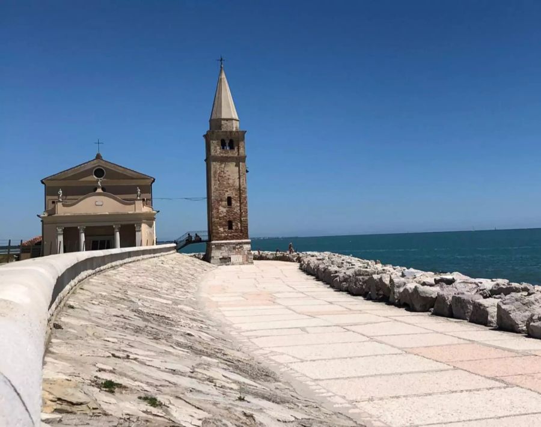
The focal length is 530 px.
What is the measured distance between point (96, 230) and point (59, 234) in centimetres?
267

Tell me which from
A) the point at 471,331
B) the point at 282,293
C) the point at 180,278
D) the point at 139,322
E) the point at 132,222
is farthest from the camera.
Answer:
the point at 132,222

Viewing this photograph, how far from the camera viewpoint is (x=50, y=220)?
3403cm

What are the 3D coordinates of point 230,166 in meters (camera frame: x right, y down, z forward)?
(-2.87, -3.42, 38.22)

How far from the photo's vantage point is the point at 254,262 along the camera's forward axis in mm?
40438

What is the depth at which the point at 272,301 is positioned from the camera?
45.6 ft

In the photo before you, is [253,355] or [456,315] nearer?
[253,355]

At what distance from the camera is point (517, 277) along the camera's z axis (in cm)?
4184

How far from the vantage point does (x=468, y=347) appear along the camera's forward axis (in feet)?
24.5

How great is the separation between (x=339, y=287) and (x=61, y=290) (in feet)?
39.4

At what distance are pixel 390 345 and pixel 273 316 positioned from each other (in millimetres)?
3630

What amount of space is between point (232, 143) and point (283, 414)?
35.2m

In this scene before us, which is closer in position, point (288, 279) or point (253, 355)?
point (253, 355)

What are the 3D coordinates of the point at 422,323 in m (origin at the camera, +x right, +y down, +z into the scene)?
(2.81, 2.03, 9.80)

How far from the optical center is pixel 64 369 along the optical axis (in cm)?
331

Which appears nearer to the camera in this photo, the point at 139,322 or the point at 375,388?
the point at 375,388

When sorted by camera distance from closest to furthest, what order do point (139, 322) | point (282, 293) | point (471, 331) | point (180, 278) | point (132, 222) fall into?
point (139, 322) → point (471, 331) → point (282, 293) → point (180, 278) → point (132, 222)

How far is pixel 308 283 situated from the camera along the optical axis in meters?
19.9

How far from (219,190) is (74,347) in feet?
112

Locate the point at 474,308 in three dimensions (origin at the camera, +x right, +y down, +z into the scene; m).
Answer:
(3.72, 1.73, 9.69)

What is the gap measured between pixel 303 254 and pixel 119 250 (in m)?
27.3

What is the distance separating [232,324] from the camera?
398 inches

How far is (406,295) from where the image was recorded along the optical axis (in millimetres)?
11922
